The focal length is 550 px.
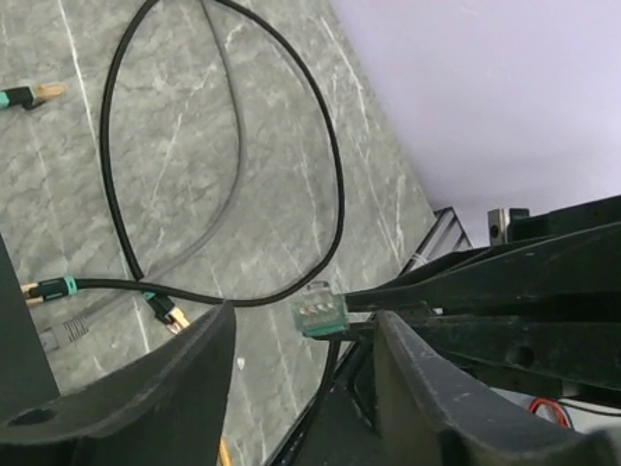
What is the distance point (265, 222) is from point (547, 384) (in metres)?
0.341

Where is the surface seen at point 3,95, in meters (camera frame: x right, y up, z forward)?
(-0.185, 0.083, 0.335)

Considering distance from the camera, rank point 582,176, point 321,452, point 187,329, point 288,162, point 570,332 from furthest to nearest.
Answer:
point 582,176 → point 288,162 → point 321,452 → point 570,332 → point 187,329

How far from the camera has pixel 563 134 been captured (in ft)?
2.260

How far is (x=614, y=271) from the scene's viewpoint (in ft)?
0.524

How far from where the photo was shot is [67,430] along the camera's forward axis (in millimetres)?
67

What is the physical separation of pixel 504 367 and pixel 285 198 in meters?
0.353

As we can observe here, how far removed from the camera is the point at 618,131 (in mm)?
656

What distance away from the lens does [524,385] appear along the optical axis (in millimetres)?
191

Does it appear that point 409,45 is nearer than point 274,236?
No

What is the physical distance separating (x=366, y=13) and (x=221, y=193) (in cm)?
40.7

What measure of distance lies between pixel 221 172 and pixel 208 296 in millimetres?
112

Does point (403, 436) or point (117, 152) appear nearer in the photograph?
point (403, 436)

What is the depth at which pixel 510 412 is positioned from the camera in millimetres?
78

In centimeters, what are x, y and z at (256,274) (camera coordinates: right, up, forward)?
(-4.6, -3.6, 47.0)

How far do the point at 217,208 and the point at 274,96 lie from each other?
0.528 ft

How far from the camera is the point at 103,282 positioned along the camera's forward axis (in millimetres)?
351

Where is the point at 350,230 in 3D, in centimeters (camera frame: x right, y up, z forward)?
(4.4, 0.2, 60.0)

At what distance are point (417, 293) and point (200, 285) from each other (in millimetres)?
258

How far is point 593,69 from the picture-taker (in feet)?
2.101

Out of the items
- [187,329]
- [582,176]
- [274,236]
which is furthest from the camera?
[582,176]

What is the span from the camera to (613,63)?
627mm

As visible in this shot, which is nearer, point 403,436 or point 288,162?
point 403,436
